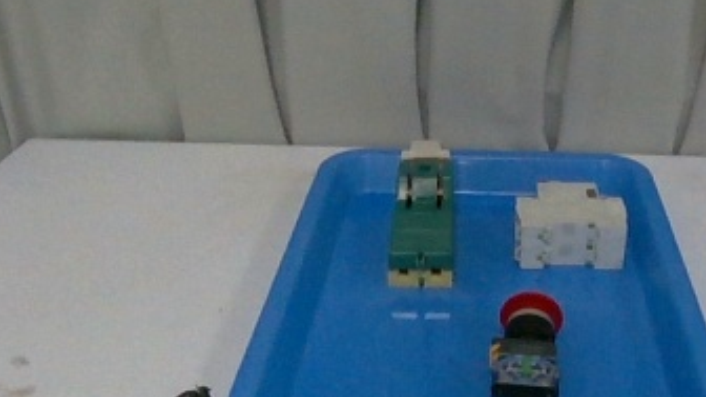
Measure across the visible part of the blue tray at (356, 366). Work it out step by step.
Real size: about 26.0 cm
Endpoints: (267, 298), (698, 307)
Size in pixels = sqrt((698 - 267)^2 + (307 - 298)^2) = 431 px
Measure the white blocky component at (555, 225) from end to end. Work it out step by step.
Real size: about 7.6 cm
Endpoints: (515, 225), (627, 225)
Size in pixels = 627 - 515 = 112 px
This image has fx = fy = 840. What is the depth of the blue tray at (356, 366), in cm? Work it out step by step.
Distance = focal length * real size / size in pixels = 840 * 26.0 / 431 = 50.7 cm
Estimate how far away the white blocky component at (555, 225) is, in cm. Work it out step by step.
Distance = focal length * real size / size in pixels = 840 * 7.6 / 112 = 57.0 cm
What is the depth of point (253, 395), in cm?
43.3
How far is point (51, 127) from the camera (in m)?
0.752
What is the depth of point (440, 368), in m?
0.500
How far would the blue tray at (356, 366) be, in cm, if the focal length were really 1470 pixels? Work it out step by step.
Distance = focal length * real size / size in pixels = 1470 * 26.0 / 431 = 88.7 cm
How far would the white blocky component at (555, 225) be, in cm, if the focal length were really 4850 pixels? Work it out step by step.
Distance = focal length * real size / size in pixels = 4850 * 7.6 / 112 = 329.1 cm
